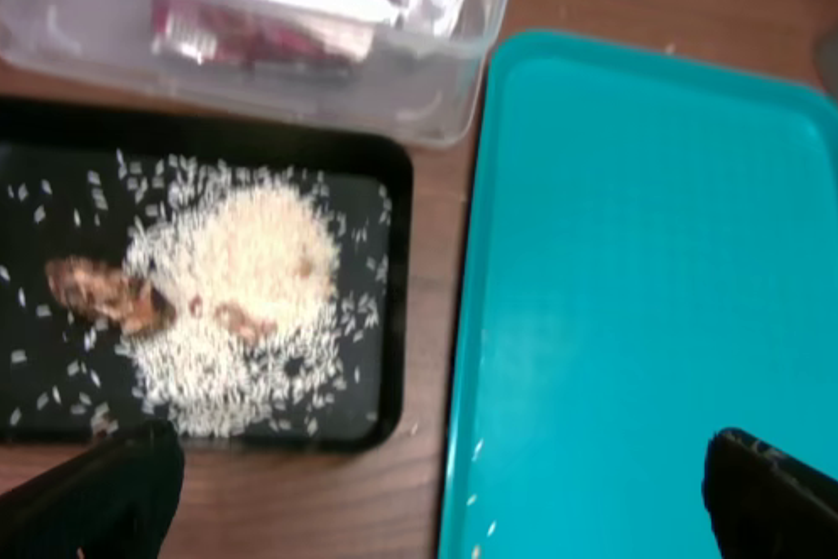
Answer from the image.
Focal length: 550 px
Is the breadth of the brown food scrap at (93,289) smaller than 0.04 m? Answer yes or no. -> yes
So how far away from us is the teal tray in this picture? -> 0.365 m
